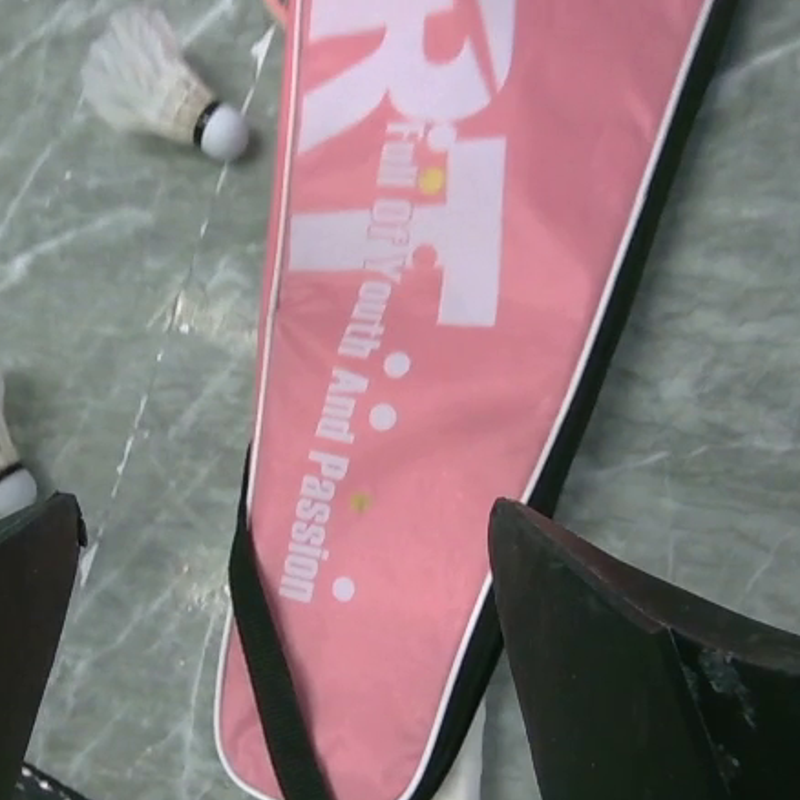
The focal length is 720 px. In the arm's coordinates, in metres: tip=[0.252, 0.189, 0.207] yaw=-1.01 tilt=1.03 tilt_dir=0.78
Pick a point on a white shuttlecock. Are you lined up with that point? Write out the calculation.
White shuttlecock: pixel (139, 83)
Where the gripper would land, going straight down: (428, 514)
Gap right in the picture ≈ -0.143 m
Gap up in the picture ≈ 0.220 m
Picture right, in the arm's axes = (cos(yaw), sin(yaw)) = (cos(-1.01), sin(-1.01)) = (0.532, -0.847)
Picture up, in the arm's axes = (-sin(yaw), cos(yaw)) = (0.847, 0.532)
Move = gap right × picture right + gap up × picture up = -0.143 × (0.532, -0.847) + 0.220 × (0.847, 0.532) = (0.110, 0.238) m
New position = tip + move = (0.252, 0.189) + (0.110, 0.238) = (0.362, 0.427) m
Distance to move = √(0.110² + 0.238²) = 0.262 m
Lined up (within 0.02 m)? 0.262 ≥ 0.02, so no
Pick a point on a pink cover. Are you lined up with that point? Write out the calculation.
Pink cover: pixel (472, 136)
Where the gripper would land, going straight down: (428, 514)
Gap right in the picture ≈ 0.023 m
Gap up in the picture ≈ 0.166 m
Picture right, in the arm's axes = (cos(yaw), sin(yaw)) = (cos(-1.01), sin(-1.01)) = (0.532, -0.847)
Picture up, in the arm's axes = (-sin(yaw), cos(yaw)) = (0.847, 0.532)
Move = gap right × picture right + gap up × picture up = 0.023 × (0.532, -0.847) + 0.166 × (0.847, 0.532) = (0.153, 0.069) m
New position = tip + move = (0.252, 0.189) + (0.153, 0.069) = (0.405, 0.258) m
Distance to move = √(0.153² + 0.069²) = 0.168 m
Lined up (within 0.02 m)? 0.168 ≥ 0.02, so no
